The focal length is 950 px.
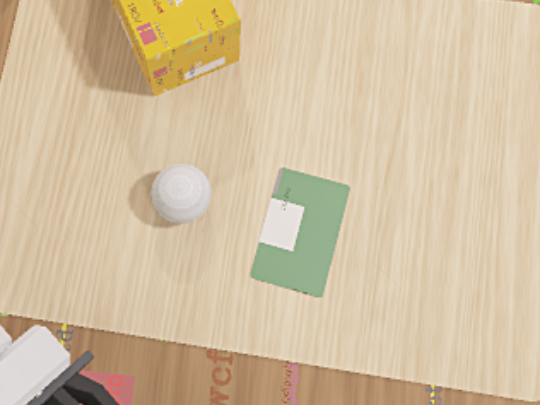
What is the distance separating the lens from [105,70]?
720 millimetres

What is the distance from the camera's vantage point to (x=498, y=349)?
0.687m

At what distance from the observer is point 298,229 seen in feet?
2.291

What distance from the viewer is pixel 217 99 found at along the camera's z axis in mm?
718

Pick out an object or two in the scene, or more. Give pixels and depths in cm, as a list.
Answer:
- card (299, 233): 69.8 cm
- ball (181, 193): 65.8 cm

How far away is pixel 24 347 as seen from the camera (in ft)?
1.826

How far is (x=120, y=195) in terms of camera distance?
0.699 m

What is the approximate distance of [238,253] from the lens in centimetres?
69.3

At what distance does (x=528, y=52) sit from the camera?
0.738 meters
